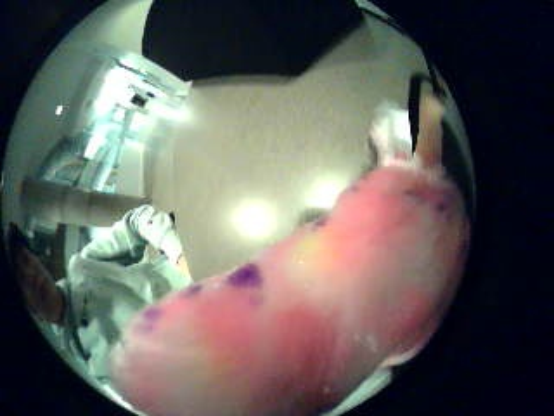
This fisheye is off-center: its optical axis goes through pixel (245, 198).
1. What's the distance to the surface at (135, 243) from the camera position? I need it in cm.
Maybe 32.5 cm.
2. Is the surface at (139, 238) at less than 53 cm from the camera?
Yes.
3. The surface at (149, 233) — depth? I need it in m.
Roughly 0.317 m.
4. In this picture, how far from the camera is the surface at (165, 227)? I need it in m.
Close to 0.333 m.
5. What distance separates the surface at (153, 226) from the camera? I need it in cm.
32.5 cm, roughly.
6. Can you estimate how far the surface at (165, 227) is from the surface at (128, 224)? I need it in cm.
They're about 13.7 cm apart.
